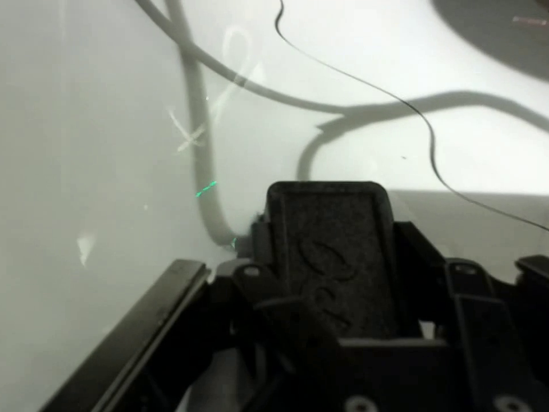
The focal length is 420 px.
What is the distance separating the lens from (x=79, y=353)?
6.09 inches

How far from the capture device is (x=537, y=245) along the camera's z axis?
10.48 inches

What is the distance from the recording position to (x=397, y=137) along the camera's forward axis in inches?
10.89

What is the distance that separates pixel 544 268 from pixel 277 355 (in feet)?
0.283

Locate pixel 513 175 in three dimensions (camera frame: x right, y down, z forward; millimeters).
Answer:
(166, -21, 298)

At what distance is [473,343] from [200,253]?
0.123m

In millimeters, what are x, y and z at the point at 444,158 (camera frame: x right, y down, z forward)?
(112, -32, 281)

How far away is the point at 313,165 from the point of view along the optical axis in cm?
23.6

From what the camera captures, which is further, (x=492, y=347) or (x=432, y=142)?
(x=432, y=142)

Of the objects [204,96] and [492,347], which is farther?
[204,96]

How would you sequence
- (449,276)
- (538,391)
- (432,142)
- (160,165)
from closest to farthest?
1. (538,391)
2. (449,276)
3. (160,165)
4. (432,142)

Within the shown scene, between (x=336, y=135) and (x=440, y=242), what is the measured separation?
0.086 m

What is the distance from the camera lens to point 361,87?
0.961 ft

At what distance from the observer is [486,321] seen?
0.097 m

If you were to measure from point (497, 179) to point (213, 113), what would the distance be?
0.197 metres

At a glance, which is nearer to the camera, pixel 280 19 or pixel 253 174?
pixel 253 174

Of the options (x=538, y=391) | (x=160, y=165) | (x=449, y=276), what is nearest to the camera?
(x=538, y=391)

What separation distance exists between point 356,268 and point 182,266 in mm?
62

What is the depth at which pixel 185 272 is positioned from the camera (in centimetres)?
11.8

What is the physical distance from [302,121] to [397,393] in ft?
0.631

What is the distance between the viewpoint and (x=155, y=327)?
3.79 inches

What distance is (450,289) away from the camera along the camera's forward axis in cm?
11.6

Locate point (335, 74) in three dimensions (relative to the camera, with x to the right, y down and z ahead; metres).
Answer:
(0.042, -0.091, 0.291)
